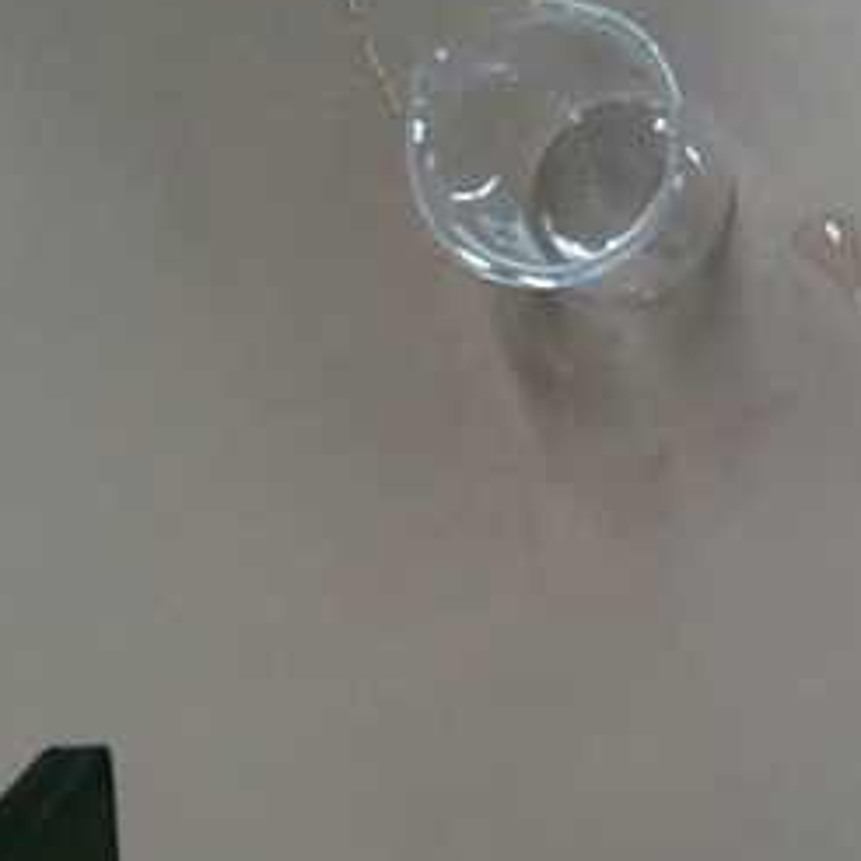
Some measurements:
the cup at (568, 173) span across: 60 mm
